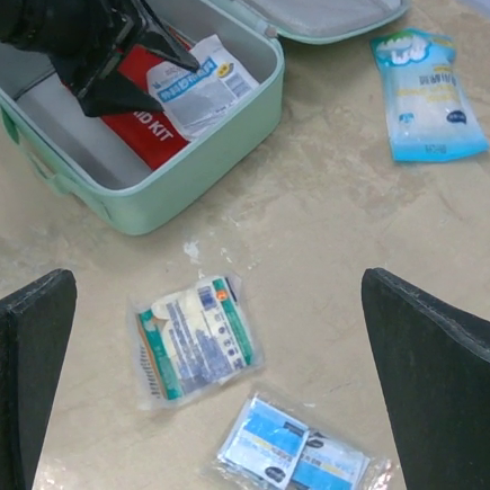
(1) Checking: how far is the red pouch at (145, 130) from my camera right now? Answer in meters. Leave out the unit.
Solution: 0.491
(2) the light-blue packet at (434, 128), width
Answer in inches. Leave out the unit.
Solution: 3.2
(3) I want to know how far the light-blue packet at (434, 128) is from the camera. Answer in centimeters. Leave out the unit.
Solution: 48.9
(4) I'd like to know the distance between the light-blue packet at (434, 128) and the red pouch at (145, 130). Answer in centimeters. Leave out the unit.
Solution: 28.9
